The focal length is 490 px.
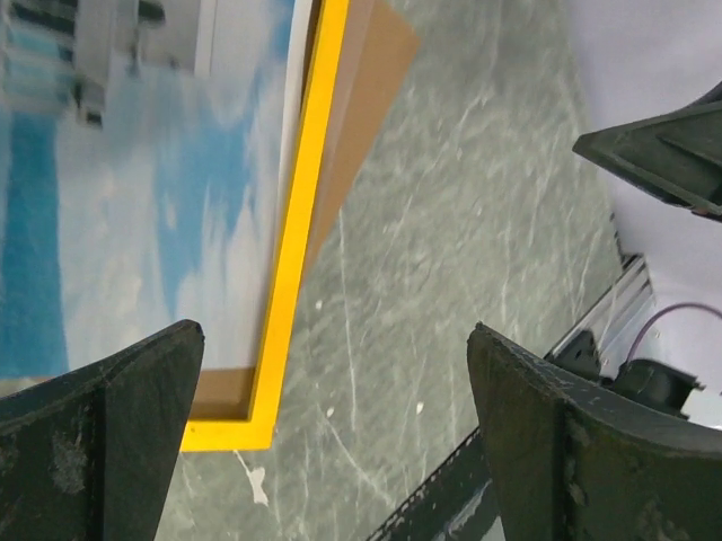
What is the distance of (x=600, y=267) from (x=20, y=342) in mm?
679

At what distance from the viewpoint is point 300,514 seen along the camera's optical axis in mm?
411

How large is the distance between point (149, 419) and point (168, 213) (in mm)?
253

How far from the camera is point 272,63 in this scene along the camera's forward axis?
0.380 meters

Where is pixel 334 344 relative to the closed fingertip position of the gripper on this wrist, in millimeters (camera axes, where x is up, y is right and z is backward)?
(-46, -15, -277)

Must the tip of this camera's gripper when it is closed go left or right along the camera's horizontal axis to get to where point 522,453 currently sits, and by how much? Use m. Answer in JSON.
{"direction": "right", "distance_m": 0.042}

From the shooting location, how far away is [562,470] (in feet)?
0.271

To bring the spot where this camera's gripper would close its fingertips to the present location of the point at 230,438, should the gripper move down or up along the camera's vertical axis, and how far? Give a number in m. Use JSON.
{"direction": "down", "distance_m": 0.103}

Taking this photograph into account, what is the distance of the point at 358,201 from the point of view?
0.438 metres

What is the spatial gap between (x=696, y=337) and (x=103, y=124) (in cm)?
84.9

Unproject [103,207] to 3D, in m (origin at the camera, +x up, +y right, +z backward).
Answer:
(0.041, -0.168, -0.312)

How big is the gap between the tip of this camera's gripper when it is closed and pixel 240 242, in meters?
0.237

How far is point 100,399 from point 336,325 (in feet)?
1.119

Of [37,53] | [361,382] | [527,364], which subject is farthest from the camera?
[361,382]

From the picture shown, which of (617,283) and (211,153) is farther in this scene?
(617,283)

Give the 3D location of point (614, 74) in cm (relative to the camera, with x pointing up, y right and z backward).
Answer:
(26.7, 34.5, -66.8)

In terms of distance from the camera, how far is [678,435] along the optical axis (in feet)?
0.223

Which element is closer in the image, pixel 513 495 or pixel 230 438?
pixel 513 495

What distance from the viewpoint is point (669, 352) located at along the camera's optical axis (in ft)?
2.653

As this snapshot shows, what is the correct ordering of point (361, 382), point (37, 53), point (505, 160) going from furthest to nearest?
point (505, 160), point (361, 382), point (37, 53)

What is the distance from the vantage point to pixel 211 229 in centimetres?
35.4

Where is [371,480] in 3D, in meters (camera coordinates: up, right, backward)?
(-0.198, 0.010, -0.455)

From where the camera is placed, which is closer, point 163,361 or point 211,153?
point 163,361

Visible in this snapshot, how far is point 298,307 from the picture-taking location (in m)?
0.404

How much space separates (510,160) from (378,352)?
27.9 centimetres

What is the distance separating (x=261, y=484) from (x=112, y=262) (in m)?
0.209

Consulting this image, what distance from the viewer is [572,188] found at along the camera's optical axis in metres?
0.644
